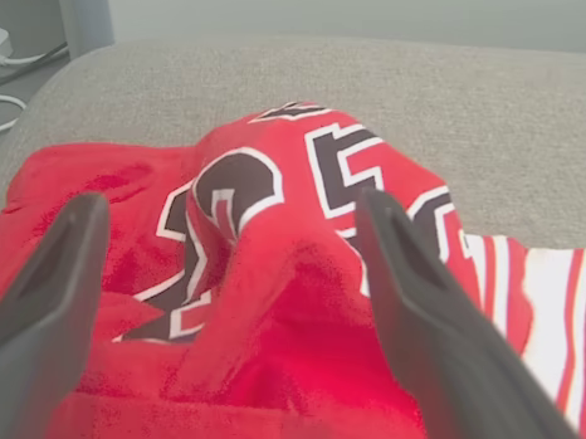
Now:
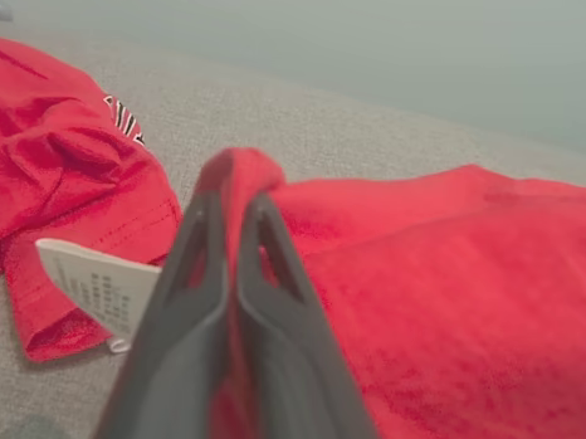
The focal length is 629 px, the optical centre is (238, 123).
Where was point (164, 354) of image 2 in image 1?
on the gripper
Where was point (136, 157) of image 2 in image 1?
hidden
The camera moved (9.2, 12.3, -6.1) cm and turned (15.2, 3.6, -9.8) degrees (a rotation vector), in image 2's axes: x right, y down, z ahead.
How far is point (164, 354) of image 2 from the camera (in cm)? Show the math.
Same point in image 1: it moves with the camera, so can't triangulate
Estimated depth ≈ 6.9 cm
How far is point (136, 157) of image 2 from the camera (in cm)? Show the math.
Same point in image 1: hidden, so can't triangulate
Estimated depth ≈ 24.5 cm
